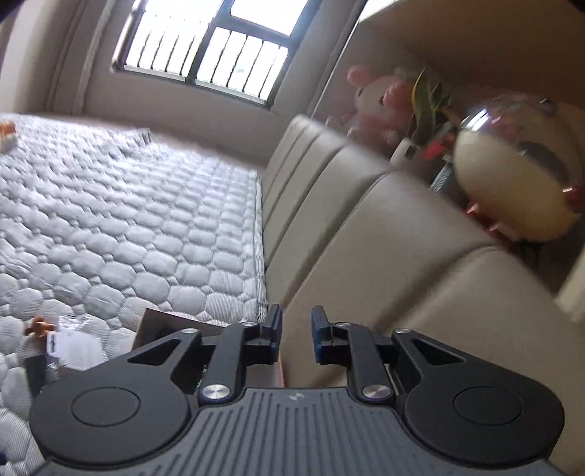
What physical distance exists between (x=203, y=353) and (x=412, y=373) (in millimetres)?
65

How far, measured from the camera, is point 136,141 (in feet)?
3.15

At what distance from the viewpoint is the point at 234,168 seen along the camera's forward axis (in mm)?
1199

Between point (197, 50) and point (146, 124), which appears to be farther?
point (146, 124)

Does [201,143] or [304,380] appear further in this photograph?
[201,143]

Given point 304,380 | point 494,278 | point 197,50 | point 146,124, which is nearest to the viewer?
point 494,278

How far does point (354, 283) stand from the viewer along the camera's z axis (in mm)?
294

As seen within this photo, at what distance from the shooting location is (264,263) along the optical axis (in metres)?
0.66

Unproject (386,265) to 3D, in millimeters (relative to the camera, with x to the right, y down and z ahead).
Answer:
(88, 18, 258)

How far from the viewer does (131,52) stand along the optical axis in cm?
144.5

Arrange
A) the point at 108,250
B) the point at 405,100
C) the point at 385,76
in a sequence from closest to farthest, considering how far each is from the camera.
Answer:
the point at 108,250, the point at 405,100, the point at 385,76

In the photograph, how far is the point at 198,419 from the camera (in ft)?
0.15

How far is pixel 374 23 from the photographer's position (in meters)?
0.85

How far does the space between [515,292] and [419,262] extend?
0.309 feet

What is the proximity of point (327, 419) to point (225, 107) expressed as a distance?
7.030 ft

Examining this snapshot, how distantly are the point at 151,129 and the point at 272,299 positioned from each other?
1944 millimetres

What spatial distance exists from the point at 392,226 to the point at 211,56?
82.49 inches

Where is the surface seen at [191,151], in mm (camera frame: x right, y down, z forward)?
(-502, -453, 1165)

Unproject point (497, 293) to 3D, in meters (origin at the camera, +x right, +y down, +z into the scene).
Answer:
(0.135, 0.031, 0.146)

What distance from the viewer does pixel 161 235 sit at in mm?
585

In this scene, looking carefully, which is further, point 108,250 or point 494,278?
point 108,250

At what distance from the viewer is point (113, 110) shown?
160.5 cm

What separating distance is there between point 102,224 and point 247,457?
2.159ft
